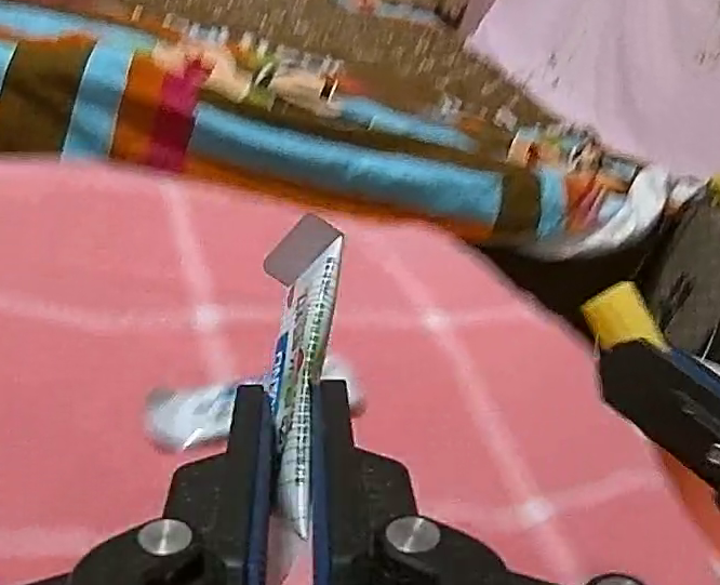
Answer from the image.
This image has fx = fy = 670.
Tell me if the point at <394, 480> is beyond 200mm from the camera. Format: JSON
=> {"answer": false}
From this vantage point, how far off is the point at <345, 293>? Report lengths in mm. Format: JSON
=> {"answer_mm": 303}
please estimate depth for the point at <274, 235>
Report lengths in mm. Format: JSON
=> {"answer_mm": 324}
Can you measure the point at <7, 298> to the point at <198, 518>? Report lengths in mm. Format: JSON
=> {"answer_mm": 178}
